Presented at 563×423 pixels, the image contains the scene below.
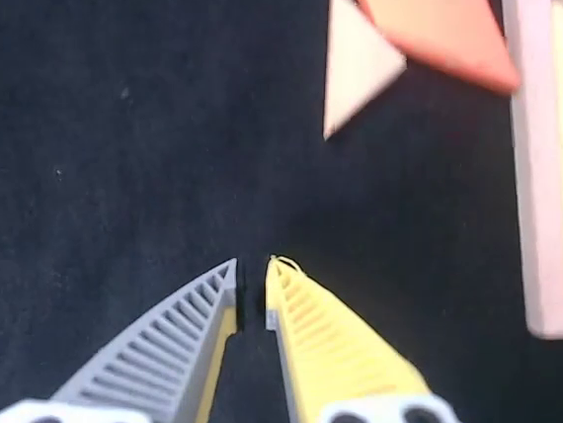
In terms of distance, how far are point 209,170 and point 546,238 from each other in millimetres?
111

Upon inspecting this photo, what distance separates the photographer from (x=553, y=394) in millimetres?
153

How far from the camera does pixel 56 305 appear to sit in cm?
14.6

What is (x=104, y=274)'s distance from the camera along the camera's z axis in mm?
146

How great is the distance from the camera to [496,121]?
0.490ft

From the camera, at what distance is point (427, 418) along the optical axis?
75 mm

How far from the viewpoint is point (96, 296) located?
14.6 cm

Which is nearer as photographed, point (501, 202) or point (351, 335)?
point (351, 335)

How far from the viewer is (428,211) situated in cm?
14.9

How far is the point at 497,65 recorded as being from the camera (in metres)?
0.147

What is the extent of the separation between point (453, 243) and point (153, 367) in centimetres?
10.4

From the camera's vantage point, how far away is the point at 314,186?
0.485ft

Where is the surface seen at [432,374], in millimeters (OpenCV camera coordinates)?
(49, 53, 150)

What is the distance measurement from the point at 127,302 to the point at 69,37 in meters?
0.089

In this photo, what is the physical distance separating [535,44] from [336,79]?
65mm

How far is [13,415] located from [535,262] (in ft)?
0.486

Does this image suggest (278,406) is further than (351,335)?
Yes

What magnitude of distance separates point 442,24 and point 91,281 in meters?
0.141

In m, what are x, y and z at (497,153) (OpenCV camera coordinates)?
(0.070, -0.019, 0.150)

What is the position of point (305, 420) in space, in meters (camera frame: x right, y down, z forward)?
(0.004, 0.036, 0.078)
